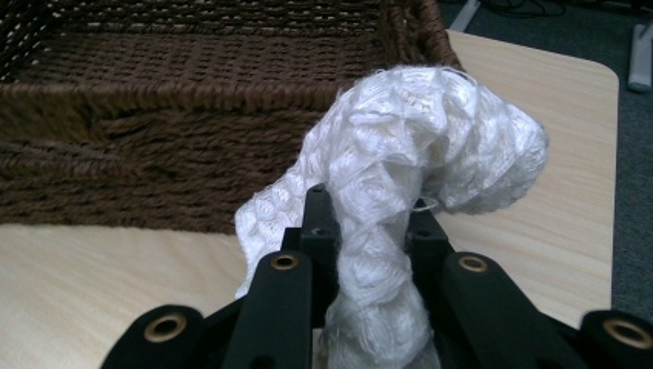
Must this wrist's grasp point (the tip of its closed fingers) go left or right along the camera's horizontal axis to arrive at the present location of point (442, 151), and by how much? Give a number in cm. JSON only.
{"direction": "right", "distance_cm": 2.0}

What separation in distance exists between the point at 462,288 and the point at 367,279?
0.063 ft

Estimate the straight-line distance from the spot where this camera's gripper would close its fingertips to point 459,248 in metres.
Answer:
0.131

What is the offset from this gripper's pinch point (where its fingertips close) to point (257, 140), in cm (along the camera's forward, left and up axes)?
(3.6, 3.9, 2.8)

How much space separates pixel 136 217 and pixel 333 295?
19.0 centimetres

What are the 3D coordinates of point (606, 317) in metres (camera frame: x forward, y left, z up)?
(0.056, -0.047, -0.022)

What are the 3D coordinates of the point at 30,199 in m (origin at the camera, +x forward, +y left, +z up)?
(0.204, 0.181, -0.008)

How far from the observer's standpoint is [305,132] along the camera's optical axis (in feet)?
0.463

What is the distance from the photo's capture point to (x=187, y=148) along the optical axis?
15.7 centimetres

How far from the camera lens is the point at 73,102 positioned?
13.2 centimetres

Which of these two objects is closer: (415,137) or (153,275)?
(415,137)

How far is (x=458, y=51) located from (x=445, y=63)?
0.252m

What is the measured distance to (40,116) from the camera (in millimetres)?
138

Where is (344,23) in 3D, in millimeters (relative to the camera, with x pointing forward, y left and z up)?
(362, -21, 176)

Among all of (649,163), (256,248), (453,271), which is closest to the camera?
(453,271)

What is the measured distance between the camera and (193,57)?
349 millimetres

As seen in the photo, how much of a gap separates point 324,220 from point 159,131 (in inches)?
4.03

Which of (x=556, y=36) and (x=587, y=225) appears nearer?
(x=587, y=225)

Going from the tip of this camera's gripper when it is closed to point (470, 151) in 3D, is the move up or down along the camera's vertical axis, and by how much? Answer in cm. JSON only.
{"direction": "up", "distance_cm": 1.7}

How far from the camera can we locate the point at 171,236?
0.740 feet

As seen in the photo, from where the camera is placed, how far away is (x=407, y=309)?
0.236ft

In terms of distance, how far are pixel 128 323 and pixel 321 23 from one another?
32.7 centimetres

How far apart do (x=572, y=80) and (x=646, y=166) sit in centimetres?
107.5

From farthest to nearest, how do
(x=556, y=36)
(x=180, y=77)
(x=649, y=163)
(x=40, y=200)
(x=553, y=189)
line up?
(x=556, y=36) → (x=649, y=163) → (x=180, y=77) → (x=553, y=189) → (x=40, y=200)

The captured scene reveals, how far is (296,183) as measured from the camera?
0.399 ft

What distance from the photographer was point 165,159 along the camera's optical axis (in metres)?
0.163

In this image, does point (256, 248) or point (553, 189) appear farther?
point (553, 189)
